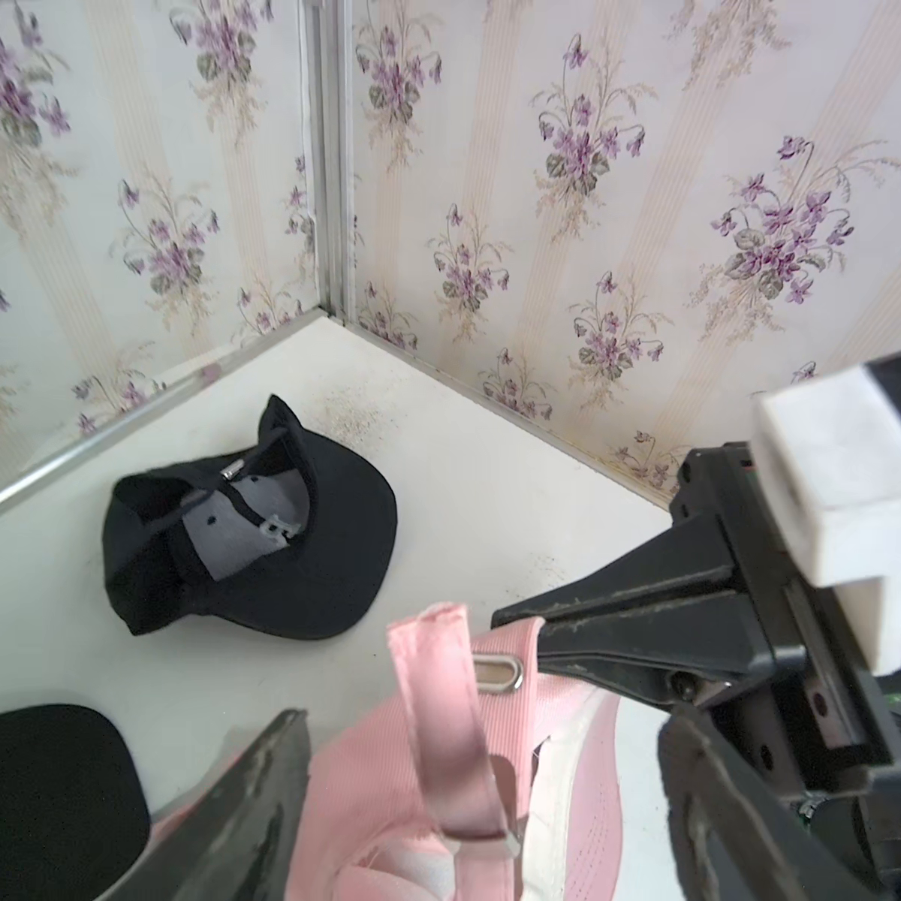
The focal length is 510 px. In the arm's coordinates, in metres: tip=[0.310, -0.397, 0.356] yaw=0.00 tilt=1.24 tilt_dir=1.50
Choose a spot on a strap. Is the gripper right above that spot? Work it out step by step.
Strap: at (431, 649)
Where the gripper would land: (467, 768)
Error right in the picture ≈ -0.011 m
Error up in the picture ≈ 0.019 m
Picture right, in the arm's axes = (cos(yaw), sin(yaw)) = (cos(0.00), sin(0.00)) = (1.000, 0.000)
Picture up, in the arm's axes = (-sin(yaw), cos(yaw)) = (0.000, 1.000)
Move = error right * picture right + error up * picture up = -0.011 * (1.000, 0.000) + 0.019 * (0.000, 1.000) = (-0.011, 0.019) m
Target = tip + move = (0.310, -0.397) + (-0.011, 0.019) = (0.299, -0.378) m
Distance to move = sqrt((-0.011)^2 + 0.019^2) = 0.022 m
Lined up (within 0.02 m)? 0.022 >= 0.02, so no
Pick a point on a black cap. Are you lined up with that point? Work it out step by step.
Black cap: at (300, 592)
Where the gripper would land: (467, 768)
Error right in the picture ≈ -0.104 m
Error up in the picture ≈ 0.193 m
Picture right, in the arm's axes = (cos(yaw), sin(yaw)) = (cos(0.00), sin(0.00)) = (1.000, 0.000)
Picture up, in the arm's axes = (-sin(yaw), cos(yaw)) = (0.000, 1.000)
Move = error right * picture right + error up * picture up = -0.104 * (1.000, 0.000) + 0.193 * (0.000, 1.000) = (-0.104, 0.193) m
Target = tip + move = (0.310, -0.397) + (-0.104, 0.193) = (0.206, -0.204) m
Distance to move = sqrt((-0.104)^2 + 0.193^2) = 0.219 m
Lined up (within 0.02 m)? 0.219 >= 0.02, so no
